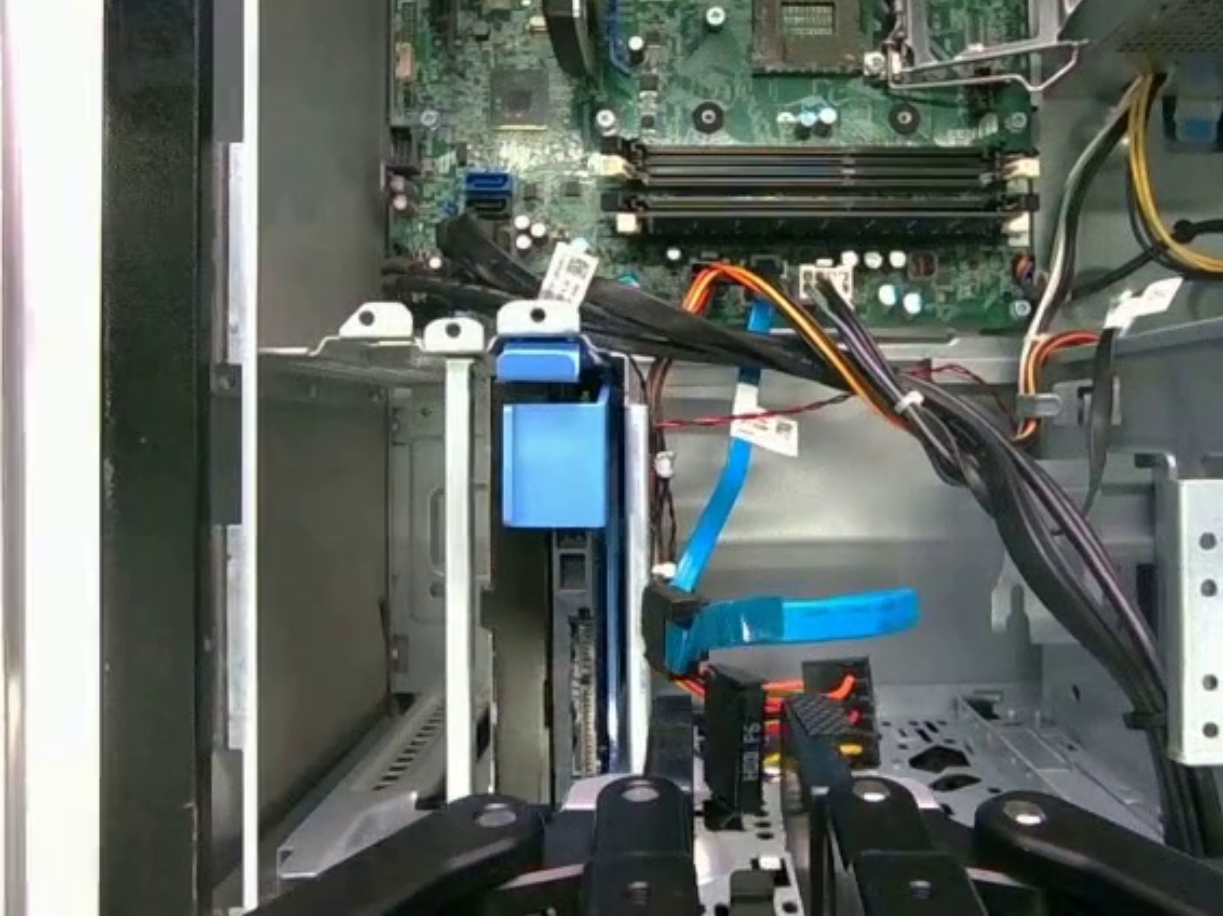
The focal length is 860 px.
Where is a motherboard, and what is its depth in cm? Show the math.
Pixel: (640, 68)
Edges: (392, 104), (1031, 104)
Size in pixels = 1031 - 392 = 639 px
Physical size: about 24.2 cm
Distance = focal length * physical size / size in pixels = 860 * 24.2 / 639 = 32.6 cm
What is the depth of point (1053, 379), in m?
0.302
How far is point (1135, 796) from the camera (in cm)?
25.6
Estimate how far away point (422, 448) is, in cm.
33.2
